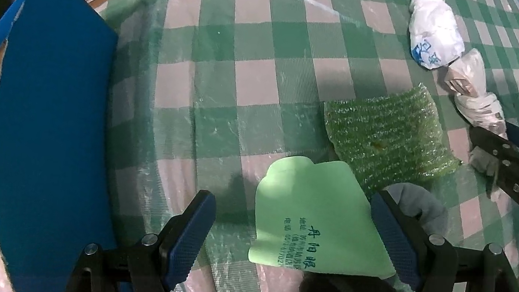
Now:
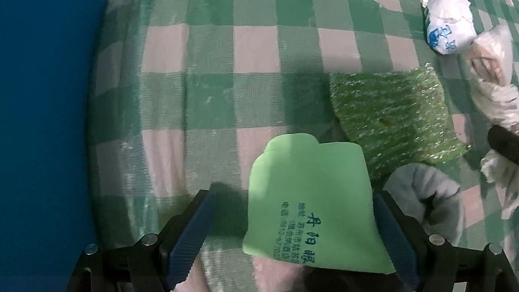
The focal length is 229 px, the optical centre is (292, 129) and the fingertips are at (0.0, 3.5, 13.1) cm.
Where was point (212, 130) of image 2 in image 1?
[219, 158]
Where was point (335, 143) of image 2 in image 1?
[329, 163]
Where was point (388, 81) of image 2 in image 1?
[380, 105]
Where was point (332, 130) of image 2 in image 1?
[328, 155]
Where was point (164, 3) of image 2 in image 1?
[170, 41]
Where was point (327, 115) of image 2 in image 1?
[323, 141]
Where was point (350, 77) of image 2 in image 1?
[343, 104]
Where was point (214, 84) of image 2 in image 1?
[220, 117]
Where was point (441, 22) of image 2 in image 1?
[419, 38]
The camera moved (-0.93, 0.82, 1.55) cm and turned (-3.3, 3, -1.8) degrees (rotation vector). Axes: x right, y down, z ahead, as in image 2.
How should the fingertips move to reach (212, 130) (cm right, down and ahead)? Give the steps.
In image 1: (219, 158)
Lens distortion: small
Corrected for the turn = (219, 158) rotated by (3.3, -3, 1.8) degrees = (205, 143)
Shift in y = 143 - 130 = 13 px
Pixels from centre = 143 - 129 = 14 px
Depth = (focal length * move down - pixels from centre * move ahead) / shift = (229 * 0.82 - 14 * 1.55) / 13 = (187.78 - 21.7) / 13 = 166.08 / 13 = 12.8 cm
Right of the camera: about -4.7 cm
Down from the camera: about 0.1 cm
From the fingertips = (right, down, depth) - fingertips = (-4.7, 0.1, 12.8) - (0.0, 3.5, 13.1) = (-4.7, -3.4, -0.3) cm
Would closing now pinch that exact spot? no
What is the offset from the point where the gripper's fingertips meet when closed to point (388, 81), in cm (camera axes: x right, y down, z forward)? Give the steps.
In image 1: (380, 105)
Lens distortion: too large to triangulate
Depth by eye: about 14.7 cm
Right of the camera: about 6.7 cm
Down from the camera: about -3.4 cm
From the fingertips = (right, down, depth) - fingertips = (6.7, -3.4, 14.7) - (0.0, 3.5, 13.1) = (6.7, -6.9, 1.6) cm
Would closing now pinch that exact spot? no
